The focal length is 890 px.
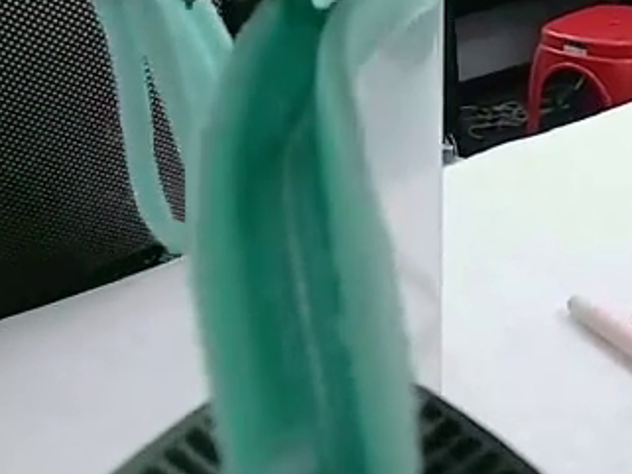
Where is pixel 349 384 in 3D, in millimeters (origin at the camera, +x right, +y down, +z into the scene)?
(4, 17, 103)

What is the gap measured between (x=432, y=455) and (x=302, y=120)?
4.4 cm

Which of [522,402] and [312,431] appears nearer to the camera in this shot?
[312,431]

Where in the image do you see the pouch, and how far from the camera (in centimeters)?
(308, 366), 10.4 centimeters

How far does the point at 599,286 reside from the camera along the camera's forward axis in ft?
1.64

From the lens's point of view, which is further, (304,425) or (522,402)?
(522,402)

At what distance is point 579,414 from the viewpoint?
41.2cm

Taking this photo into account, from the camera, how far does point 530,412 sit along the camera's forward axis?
1.366 ft

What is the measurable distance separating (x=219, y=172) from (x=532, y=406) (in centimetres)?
34.6

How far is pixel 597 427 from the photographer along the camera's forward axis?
1.323 ft

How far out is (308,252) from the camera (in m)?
0.10

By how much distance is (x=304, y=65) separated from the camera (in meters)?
0.11

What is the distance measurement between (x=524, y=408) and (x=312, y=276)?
33.9 centimetres

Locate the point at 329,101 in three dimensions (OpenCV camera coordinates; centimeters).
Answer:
(0.2, -1.6, 10.6)

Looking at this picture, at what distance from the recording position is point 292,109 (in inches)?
4.14

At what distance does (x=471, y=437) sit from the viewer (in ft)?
0.37

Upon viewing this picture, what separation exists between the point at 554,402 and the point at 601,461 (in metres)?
0.04

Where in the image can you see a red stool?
(609, 50)
